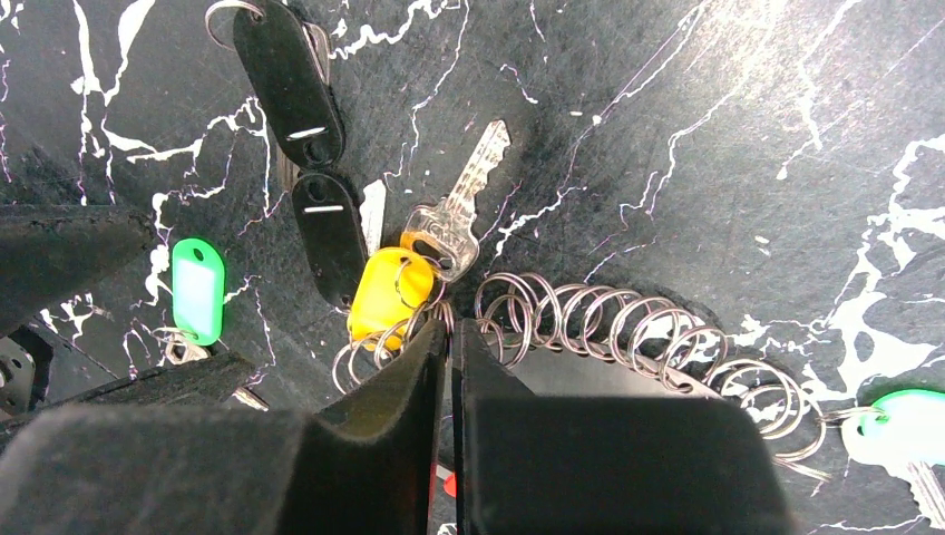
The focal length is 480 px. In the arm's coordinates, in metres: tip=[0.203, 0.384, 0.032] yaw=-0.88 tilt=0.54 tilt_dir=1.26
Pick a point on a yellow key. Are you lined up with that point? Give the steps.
Yellow key: pixel (395, 287)
Where the gripper would land: (463, 306)
Offset right in the picture: about -0.020 m
Offset up in the picture: about 0.009 m
Picture right, in the arm's axes = (cos(yaw), sin(yaw)) = (cos(-0.88), sin(-0.88)) = (0.637, -0.771)
Picture up, in the arm's axes = (-sin(yaw), cos(yaw)) = (0.771, 0.637)
Move = offset right * picture right + offset up * picture up = -0.020 * (0.637, -0.771) + 0.009 * (0.771, 0.637) = (-0.006, 0.021) m
New position = tip + move = (0.203, 0.384) + (-0.006, 0.021) = (0.197, 0.405) m
Distance to move = sqrt((-0.006)^2 + 0.021^2) = 0.022 m
Lined up (within 0.02 m)? 0.022 >= 0.02, so no
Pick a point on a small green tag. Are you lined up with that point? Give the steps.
Small green tag: pixel (198, 273)
Where the gripper would land: (463, 306)
Offset right in the picture: about -0.107 m
Offset up in the picture: about -0.001 m
Picture right, in the arm's axes = (cos(yaw), sin(yaw)) = (cos(-0.88), sin(-0.88)) = (0.637, -0.771)
Picture up, in the arm's axes = (-sin(yaw), cos(yaw)) = (0.771, 0.637)
Move = offset right * picture right + offset up * picture up = -0.107 * (0.637, -0.771) + (-0.001) * (0.771, 0.637) = (-0.069, 0.082) m
New position = tip + move = (0.203, 0.384) + (-0.069, 0.082) = (0.134, 0.466) m
Distance to move = sqrt((-0.069)^2 + 0.082^2) = 0.107 m
Lined up (within 0.02 m)? 0.107 >= 0.02, so no
